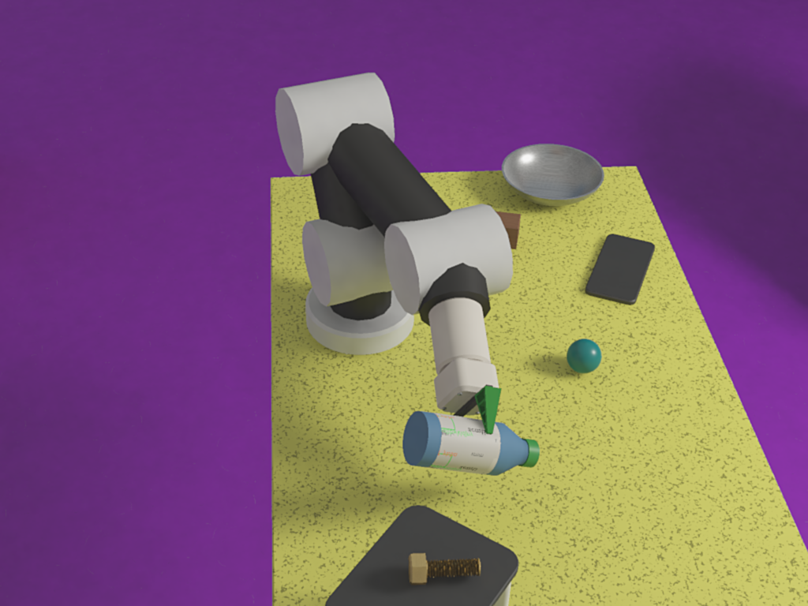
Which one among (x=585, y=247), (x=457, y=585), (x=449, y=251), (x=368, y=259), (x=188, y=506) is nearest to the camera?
(x=457, y=585)

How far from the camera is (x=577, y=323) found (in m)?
1.514

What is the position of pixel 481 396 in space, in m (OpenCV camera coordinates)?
(0.080, 0.097, 1.214)

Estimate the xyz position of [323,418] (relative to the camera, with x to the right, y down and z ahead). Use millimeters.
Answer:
(-94, 135, 1370)

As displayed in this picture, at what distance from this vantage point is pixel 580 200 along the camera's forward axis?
1.689 metres

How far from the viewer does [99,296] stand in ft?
9.253

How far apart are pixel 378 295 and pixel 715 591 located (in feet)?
1.714

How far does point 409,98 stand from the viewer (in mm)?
3591

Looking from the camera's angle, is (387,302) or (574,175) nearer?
(387,302)

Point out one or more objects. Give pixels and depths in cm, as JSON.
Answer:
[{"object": "bowl", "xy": [552, 174], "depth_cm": 177.6}, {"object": "phone", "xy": [620, 269], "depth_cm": 159.1}]

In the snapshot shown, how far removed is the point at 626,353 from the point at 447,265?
31.3 cm

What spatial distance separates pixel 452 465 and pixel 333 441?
8.01 inches

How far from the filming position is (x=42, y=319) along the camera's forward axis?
9.024 ft

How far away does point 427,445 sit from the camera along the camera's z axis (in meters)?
1.162

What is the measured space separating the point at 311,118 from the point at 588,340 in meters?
0.425

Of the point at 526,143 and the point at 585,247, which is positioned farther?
the point at 526,143

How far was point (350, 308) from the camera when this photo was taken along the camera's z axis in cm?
144.4

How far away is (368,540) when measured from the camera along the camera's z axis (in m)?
1.232
